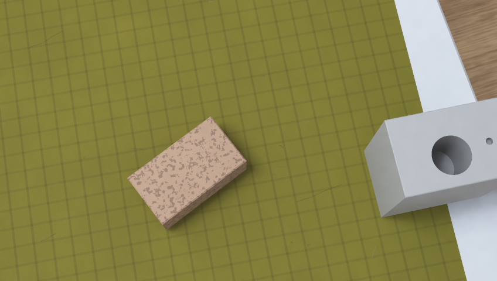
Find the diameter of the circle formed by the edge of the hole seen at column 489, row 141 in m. 0.004
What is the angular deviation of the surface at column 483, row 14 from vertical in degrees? 90
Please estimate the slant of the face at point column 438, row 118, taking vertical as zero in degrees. 90
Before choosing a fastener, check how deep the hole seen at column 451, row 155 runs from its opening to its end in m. 0.036
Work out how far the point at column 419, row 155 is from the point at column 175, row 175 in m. 0.148
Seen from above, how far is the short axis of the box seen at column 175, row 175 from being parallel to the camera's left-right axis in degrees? 50
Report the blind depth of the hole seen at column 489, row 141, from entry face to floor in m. 0.004
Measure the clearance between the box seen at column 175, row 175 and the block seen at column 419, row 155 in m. 0.079
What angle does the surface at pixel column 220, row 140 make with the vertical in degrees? 90
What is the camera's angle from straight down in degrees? 14
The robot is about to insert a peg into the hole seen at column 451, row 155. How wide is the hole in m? 0.023
